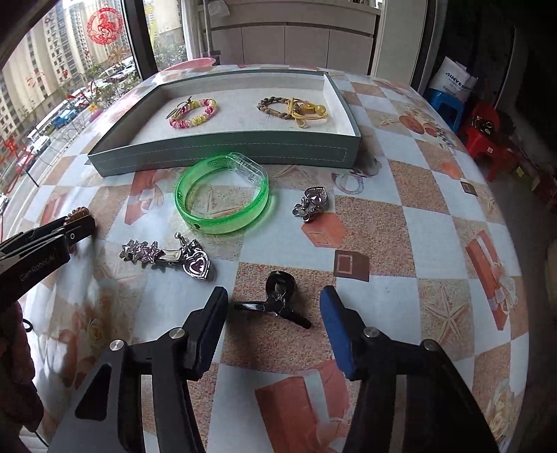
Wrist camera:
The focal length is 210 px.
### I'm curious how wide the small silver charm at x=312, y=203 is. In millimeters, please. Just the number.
18

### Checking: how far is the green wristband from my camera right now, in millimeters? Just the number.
160

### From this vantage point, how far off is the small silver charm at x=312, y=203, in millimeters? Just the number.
155

